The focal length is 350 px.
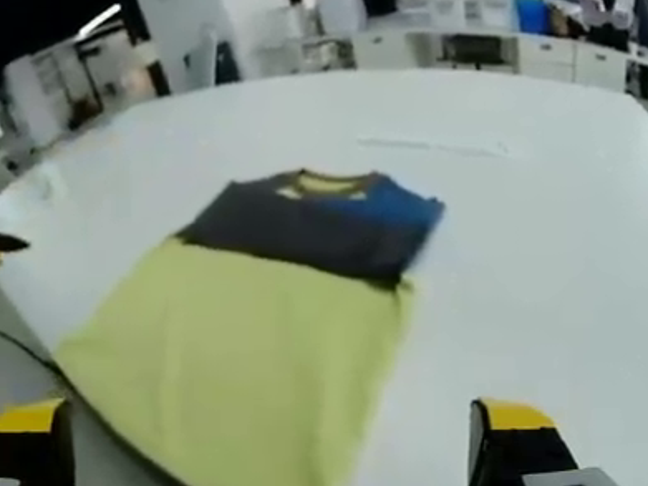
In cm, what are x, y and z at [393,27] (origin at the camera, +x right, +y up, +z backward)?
(55.6, 153.6, -216.7)

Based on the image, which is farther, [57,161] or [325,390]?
[57,161]

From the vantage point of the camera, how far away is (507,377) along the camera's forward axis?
0.780 feet

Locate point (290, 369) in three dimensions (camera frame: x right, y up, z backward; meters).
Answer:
(-0.026, -0.105, -0.279)

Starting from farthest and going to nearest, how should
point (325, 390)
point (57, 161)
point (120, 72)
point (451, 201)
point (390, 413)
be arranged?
1. point (120, 72)
2. point (57, 161)
3. point (451, 201)
4. point (325, 390)
5. point (390, 413)

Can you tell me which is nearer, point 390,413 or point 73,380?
point 390,413

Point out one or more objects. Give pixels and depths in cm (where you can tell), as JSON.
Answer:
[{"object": "table", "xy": [572, 284]}, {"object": "garment", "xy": [275, 309], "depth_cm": 33.7}]

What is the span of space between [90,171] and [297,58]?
8.559 feet

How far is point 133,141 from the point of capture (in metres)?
1.004

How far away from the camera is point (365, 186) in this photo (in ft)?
1.582

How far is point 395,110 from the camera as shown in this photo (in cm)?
73.0

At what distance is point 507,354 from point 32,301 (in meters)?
0.640

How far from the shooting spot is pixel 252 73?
2802 millimetres

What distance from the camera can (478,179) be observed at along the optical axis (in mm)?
461

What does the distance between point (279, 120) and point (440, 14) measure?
1888 millimetres

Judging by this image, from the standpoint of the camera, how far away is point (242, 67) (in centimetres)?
273.9

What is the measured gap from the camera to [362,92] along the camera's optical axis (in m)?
0.888

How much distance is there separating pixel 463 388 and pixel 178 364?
0.828 ft
